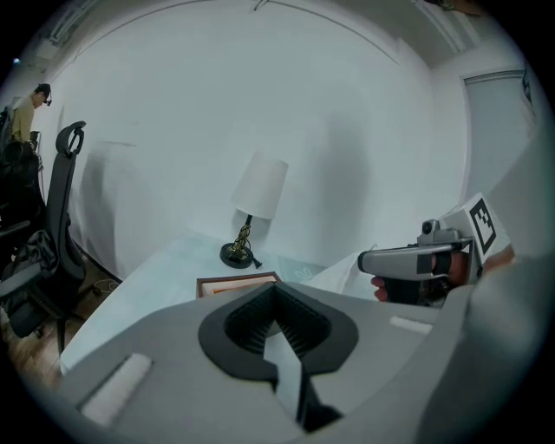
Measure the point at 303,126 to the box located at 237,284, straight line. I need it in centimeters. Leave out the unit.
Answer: 59
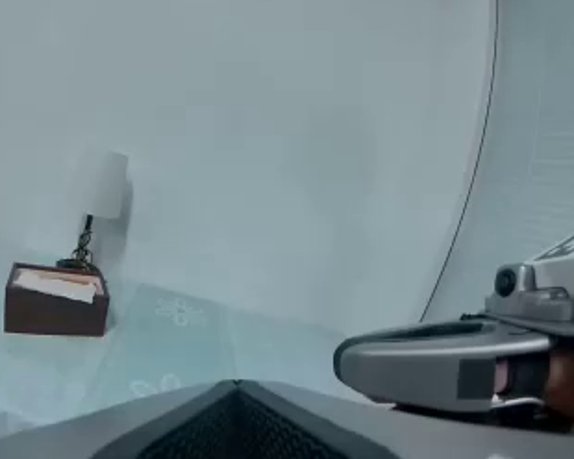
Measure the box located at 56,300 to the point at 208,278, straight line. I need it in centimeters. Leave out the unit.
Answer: 50
